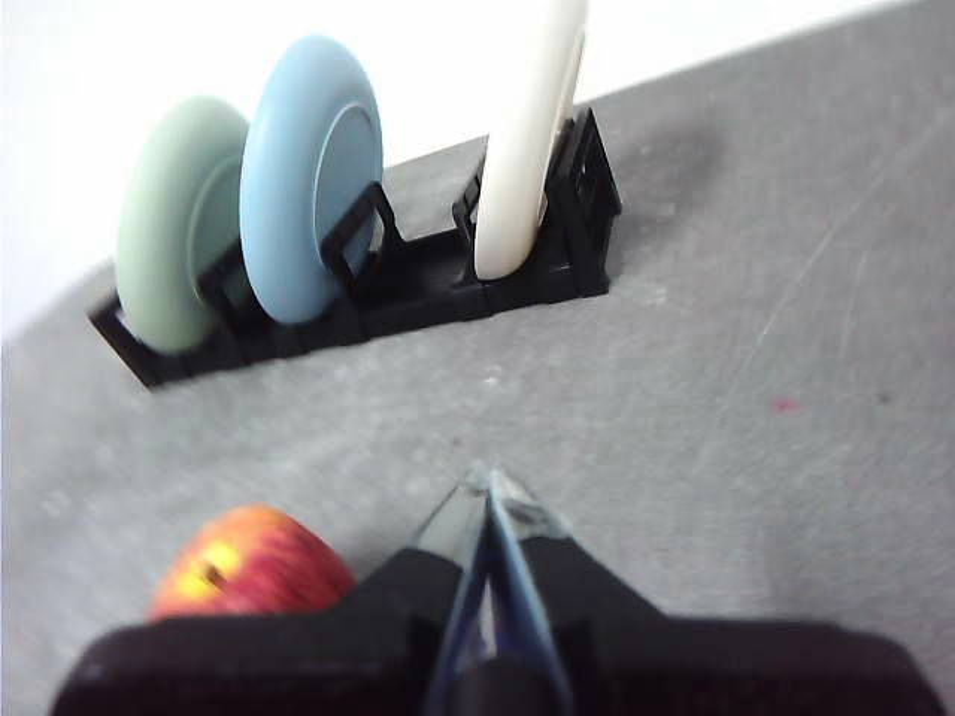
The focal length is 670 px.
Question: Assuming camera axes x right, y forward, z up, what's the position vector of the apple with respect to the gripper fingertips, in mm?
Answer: (-84, 109, -48)

